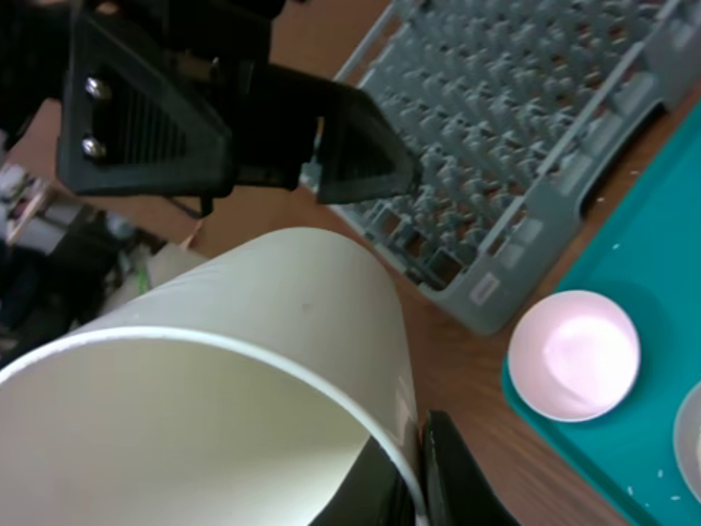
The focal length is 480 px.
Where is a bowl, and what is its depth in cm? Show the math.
Location: (573, 360)
Opposite edges: (508, 356), (638, 356)
Size in the image = 638 - 508 = 130 px
Real size ≈ 11.7 cm
Depth = focal length · real size / size in the image = 480 · 11.7 / 130 = 43.2 cm
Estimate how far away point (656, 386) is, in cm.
41.8
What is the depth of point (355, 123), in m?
0.237
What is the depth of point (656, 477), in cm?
39.0
